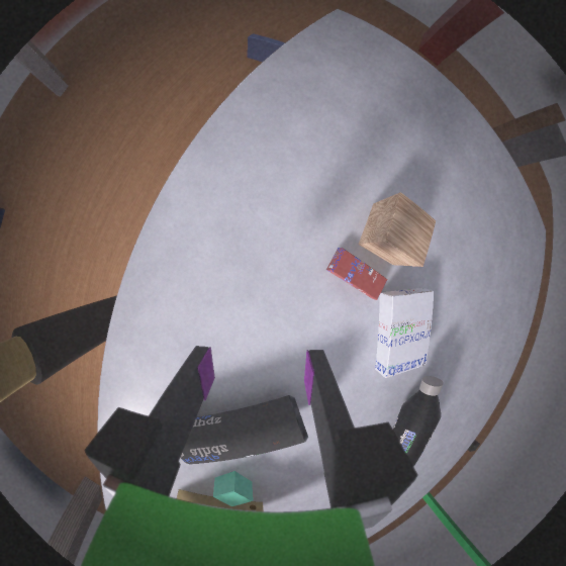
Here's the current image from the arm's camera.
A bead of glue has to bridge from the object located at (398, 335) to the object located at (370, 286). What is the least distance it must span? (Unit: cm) 0.5
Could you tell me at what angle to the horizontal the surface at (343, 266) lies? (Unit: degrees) 0
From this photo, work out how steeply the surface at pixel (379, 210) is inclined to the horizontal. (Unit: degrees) 90
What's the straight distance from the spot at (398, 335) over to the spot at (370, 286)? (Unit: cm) 6.0
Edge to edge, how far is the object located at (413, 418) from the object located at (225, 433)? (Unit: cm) 13.2
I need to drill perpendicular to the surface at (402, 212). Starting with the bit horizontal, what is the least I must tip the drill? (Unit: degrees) 90
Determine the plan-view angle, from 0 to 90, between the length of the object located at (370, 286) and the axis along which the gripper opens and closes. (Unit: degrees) 28
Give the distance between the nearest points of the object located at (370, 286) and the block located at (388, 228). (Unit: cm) 1.5
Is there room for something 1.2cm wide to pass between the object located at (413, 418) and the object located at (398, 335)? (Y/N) Y
